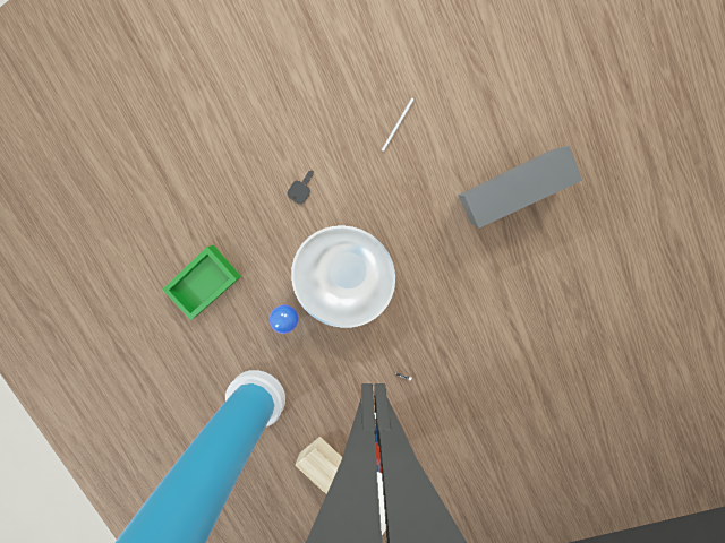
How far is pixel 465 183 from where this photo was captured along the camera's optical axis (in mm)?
443

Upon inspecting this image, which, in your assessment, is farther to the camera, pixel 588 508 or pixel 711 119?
pixel 588 508

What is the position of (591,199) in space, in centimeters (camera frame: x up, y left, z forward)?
(8.8, -28.2, 43.1)

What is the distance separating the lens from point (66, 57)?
0.465m

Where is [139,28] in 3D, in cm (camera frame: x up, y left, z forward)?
(30.9, 28.3, 44.6)

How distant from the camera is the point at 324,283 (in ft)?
1.604

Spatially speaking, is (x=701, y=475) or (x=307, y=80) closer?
(x=307, y=80)

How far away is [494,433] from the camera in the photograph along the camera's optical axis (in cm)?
51.9

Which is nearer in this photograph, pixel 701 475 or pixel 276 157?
pixel 276 157

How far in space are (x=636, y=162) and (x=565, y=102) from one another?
0.363ft

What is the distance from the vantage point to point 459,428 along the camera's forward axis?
523mm

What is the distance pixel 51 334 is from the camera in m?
0.570

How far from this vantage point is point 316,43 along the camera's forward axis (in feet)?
1.398

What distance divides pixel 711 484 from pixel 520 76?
2.044 ft

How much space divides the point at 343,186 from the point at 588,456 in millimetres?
523

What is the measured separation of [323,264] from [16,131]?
1.561 feet

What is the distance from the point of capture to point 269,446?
0.571m
